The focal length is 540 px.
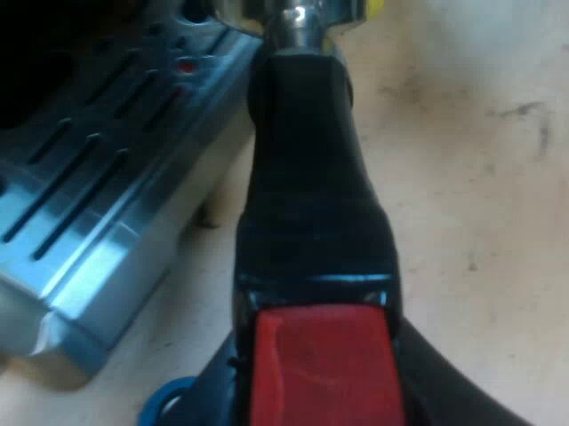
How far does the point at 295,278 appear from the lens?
0.265 ft

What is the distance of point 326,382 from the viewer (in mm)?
73

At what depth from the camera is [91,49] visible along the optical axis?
0.29 metres

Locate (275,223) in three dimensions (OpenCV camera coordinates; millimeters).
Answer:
(-3, -1, 88)

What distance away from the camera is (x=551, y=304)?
0.32 meters

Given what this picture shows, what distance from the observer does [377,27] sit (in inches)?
15.84

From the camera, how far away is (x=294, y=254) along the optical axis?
8.4 cm

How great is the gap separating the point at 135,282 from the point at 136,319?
3.4 centimetres

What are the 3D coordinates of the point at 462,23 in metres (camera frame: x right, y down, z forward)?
(0.131, -0.156, 0.416)

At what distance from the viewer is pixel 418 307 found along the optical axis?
30.5 cm

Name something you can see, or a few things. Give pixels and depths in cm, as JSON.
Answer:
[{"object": "portafilter", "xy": [307, 177], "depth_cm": 9.8}, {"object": "slotted steel drip tray", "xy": [98, 205], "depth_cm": 24.6}]

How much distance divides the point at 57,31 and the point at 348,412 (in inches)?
11.16

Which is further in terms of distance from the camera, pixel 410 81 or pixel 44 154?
pixel 410 81

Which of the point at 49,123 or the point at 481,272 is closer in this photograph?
the point at 49,123

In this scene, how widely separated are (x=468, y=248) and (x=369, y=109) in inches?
4.50

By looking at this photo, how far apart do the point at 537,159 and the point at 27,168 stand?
30.9 cm

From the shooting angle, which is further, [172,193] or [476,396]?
[172,193]

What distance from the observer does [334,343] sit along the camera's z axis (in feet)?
0.25
